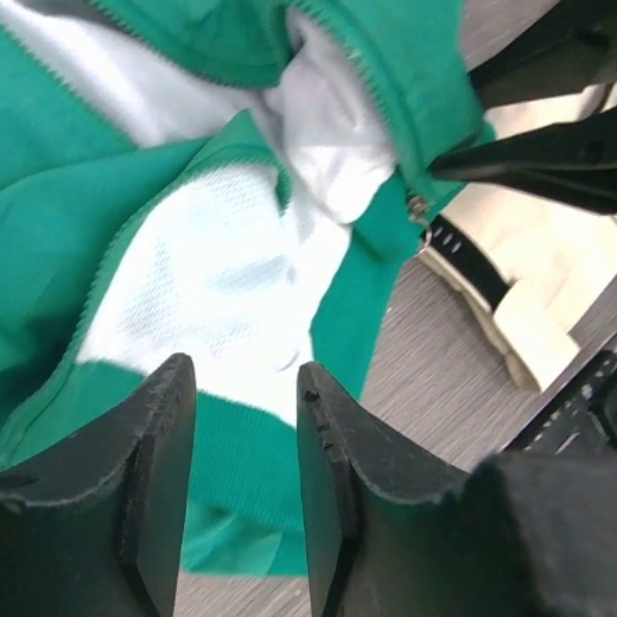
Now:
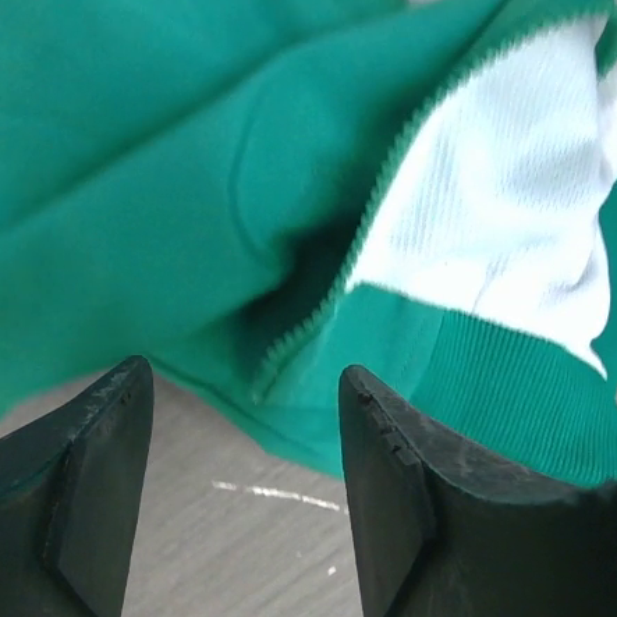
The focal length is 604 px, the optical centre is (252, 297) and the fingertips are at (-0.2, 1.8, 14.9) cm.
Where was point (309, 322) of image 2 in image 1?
[44, 387]
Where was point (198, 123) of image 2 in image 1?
out of view
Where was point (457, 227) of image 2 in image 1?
[177, 316]
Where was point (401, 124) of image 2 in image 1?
[116, 232]
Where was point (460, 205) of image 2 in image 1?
[177, 298]
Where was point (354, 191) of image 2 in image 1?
[84, 283]
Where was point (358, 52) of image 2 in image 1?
[91, 179]
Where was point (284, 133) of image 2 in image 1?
[29, 237]
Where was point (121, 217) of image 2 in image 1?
out of view
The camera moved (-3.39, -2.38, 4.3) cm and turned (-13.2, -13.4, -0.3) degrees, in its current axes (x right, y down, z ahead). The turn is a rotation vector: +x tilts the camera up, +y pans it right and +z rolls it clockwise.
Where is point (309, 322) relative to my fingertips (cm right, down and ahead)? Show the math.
Same point in image 1: (44, 387)
Lens distortion: small
Corrected for the turn = (44, 387) rotated by (13.2, 13.4, 0.3) degrees = (194, 245)
Disparity in x = 194 − 309 = -115 px
Pixels from centre = 194 − 252 = -58 px
Depth = (focal length × move right − pixels from centre × move ahead) ÷ disparity = (604 × (-3.39) − (-58) × 4.3) ÷ (-115) = (-2047.56 − (-249.4)) ÷ (-115) = -1798.16 ÷ (-115) = 15.6 cm
Right of the camera = (x − centre x) × depth ÷ focal length = (309 − 252) × 15.6 ÷ 604 = 1.5 cm
Down from the camera = (y − centre y) × depth ÷ focal length = (322 − 297) × 15.6 ÷ 604 = 0.6 cm
From the fingertips = (right, down, depth) − fingertips = (1.5, 0.6, 15.6) − (-0.2, 1.8, 14.9) = (1.7, -1.2, 0.7) cm
Between the fingers? maybe
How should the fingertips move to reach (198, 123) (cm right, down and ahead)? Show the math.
Same point in image 1: out of view, so can't triangulate
Estimated depth ≈ 14.6 cm
Right of the camera = (x − centre x) × depth ÷ focal length = (198 − 252) × 14.6 ÷ 604 = -1.3 cm
Down from the camera = (y − centre y) × depth ÷ focal length = (123 − 297) × 14.6 ÷ 604 = -4.2 cm
From the fingertips = (right, down, depth) − fingertips = (-1.3, -4.2, 14.6) − (-0.2, 1.8, 14.9) = (-1.1, -6.0, -0.3) cm
Between the fingers? no
